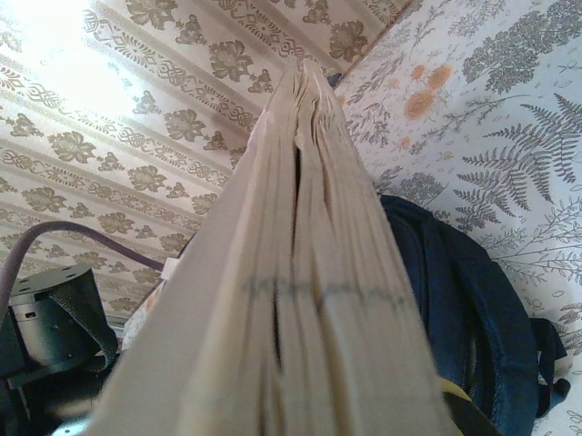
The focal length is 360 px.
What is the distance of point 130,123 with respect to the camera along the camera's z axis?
0.60 metres

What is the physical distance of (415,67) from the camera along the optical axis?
478 mm

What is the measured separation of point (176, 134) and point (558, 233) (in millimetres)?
575

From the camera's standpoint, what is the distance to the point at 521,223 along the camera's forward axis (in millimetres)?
314

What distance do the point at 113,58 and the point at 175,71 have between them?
0.09 m

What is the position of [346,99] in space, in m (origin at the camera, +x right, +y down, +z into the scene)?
(0.084, -0.190, 0.568)

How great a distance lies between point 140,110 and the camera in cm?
58.9

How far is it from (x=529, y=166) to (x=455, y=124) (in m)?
0.10

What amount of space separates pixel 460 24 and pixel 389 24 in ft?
0.51

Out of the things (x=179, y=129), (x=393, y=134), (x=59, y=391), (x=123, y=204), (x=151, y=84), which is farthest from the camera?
(x=123, y=204)

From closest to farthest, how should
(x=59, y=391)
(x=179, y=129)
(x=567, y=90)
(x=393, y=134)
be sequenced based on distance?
(x=59, y=391) → (x=567, y=90) → (x=393, y=134) → (x=179, y=129)

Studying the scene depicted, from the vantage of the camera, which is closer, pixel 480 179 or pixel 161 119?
pixel 480 179

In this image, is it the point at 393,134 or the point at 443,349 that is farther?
the point at 393,134

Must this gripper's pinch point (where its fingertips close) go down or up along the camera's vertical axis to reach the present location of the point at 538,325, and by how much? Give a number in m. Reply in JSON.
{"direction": "down", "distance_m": 0.046}

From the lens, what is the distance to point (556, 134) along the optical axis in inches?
12.50

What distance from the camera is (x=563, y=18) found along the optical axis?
350mm

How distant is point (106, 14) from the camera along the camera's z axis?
0.48 metres

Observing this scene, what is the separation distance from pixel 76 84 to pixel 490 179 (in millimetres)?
585

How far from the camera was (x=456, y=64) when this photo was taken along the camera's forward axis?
42.9 centimetres

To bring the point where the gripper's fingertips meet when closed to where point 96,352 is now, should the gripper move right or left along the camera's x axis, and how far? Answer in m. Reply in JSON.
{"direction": "left", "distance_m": 0.142}

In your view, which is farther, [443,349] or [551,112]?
[551,112]

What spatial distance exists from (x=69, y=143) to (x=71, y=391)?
493 millimetres

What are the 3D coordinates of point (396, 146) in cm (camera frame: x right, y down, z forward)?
(13.2, -9.1, 45.4)

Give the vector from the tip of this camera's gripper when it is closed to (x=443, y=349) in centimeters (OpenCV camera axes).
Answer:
(10.6, 5.8, 15.8)

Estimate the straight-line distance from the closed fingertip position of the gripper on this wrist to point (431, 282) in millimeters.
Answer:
219

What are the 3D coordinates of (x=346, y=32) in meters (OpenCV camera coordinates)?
(0.086, -0.301, 0.572)

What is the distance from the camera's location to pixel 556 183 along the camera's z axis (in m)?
0.30
